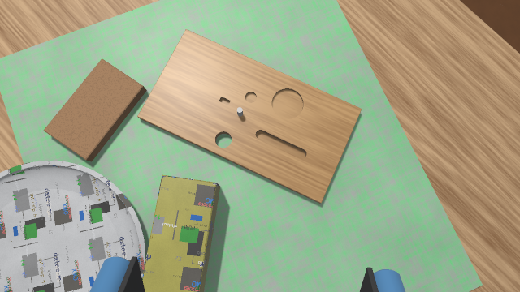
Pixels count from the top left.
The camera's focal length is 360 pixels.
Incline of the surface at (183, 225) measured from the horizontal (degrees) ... 0
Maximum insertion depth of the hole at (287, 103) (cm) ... 0.4
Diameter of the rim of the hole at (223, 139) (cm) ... 1.5
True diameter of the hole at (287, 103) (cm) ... 3.0
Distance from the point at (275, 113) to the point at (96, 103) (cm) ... 16.6
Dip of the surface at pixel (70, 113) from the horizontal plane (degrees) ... 0
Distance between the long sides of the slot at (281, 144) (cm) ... 0.9
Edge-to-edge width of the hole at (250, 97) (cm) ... 1.1
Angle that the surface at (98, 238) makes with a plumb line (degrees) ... 90
